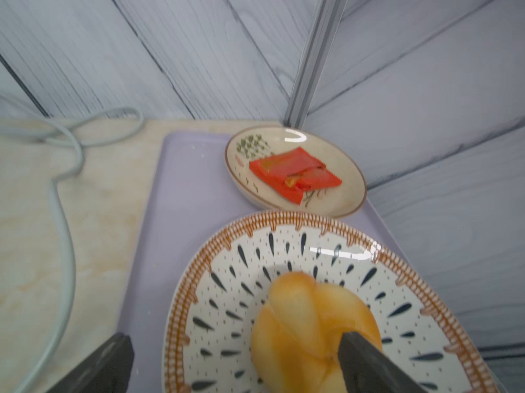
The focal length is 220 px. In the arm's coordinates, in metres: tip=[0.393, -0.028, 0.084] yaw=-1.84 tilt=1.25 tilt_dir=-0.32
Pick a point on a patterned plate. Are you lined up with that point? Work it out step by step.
Patterned plate: at (273, 243)
Where the gripper would land if lowered vertically: (224, 364)
Error right in the image: about 0.040 m
Error up in the image: about 0.085 m
Image right, in the arm's axes = (cos(yaw), sin(yaw)) = (cos(-1.84), sin(-1.84)) = (-0.266, -0.964)
Image up, in the arm's axes = (-sin(yaw), cos(yaw)) = (0.964, -0.266)
Move = error right * image right + error up * image up = 0.040 * (-0.266, -0.964) + 0.085 * (0.964, -0.266) = (0.071, -0.061) m
Goal = tip + move = (0.393, -0.028) + (0.071, -0.061) = (0.464, -0.089) m
Length of the move = sqrt(0.071^2 + (-0.061)^2) = 0.094 m
Lined up (within 0.02 m)? 0.094 >= 0.02, so no
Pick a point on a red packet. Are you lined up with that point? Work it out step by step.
Red packet: at (292, 172)
Where the gripper would land if lowered vertically: (224, 364)
Error right in the image: about 0.073 m
Error up in the image: about 0.181 m
Image right, in the arm's axes = (cos(yaw), sin(yaw)) = (cos(-1.84), sin(-1.84)) = (-0.266, -0.964)
Image up, in the arm's axes = (-sin(yaw), cos(yaw)) = (0.964, -0.266)
Move = error right * image right + error up * image up = 0.073 * (-0.266, -0.964) + 0.181 * (0.964, -0.266) = (0.155, -0.119) m
Goal = tip + move = (0.393, -0.028) + (0.155, -0.119) = (0.548, -0.147) m
Length of the move = sqrt(0.155^2 + (-0.119)^2) = 0.195 m
Lined up (within 0.02 m)? 0.195 >= 0.02, so no
